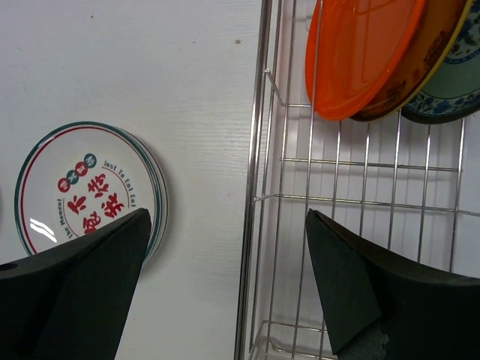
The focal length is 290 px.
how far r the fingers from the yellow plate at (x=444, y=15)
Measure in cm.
18.3 centimetres

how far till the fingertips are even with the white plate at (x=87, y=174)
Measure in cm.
15.6 centimetres

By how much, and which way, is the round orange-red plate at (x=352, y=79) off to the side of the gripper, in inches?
right 4.2 inches

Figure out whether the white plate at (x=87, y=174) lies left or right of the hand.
left

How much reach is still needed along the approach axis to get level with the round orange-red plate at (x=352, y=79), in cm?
15.6 centimetres

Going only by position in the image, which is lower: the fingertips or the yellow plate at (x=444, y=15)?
the fingertips

